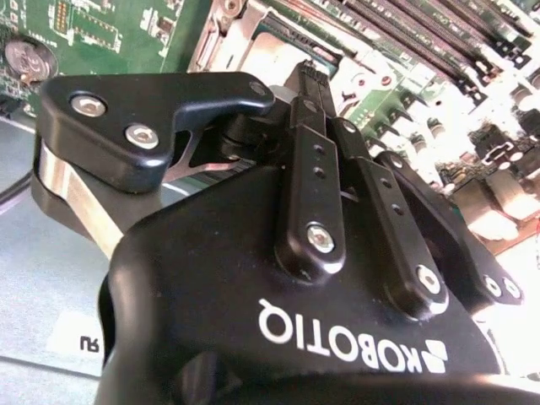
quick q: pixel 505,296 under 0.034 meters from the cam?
no

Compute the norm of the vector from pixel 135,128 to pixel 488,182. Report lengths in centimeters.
20.8 centimeters

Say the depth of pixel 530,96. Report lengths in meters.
0.160 meters

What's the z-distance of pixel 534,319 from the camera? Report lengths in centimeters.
17.4 centimeters

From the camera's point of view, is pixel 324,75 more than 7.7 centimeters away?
yes

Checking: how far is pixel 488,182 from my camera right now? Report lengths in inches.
8.0 inches

